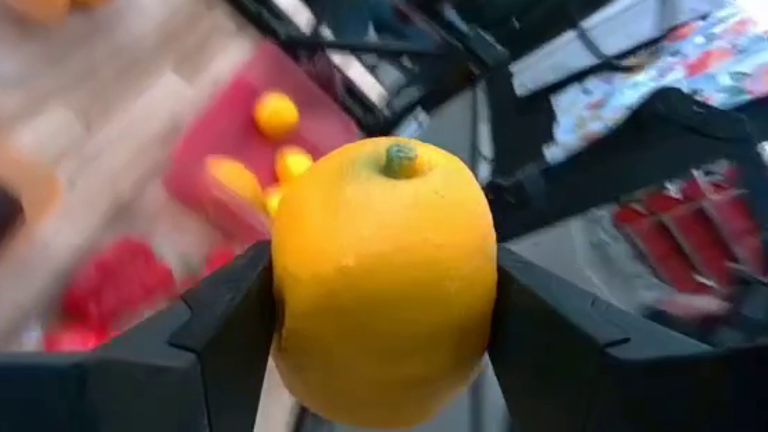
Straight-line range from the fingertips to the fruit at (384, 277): 3.0 cm.
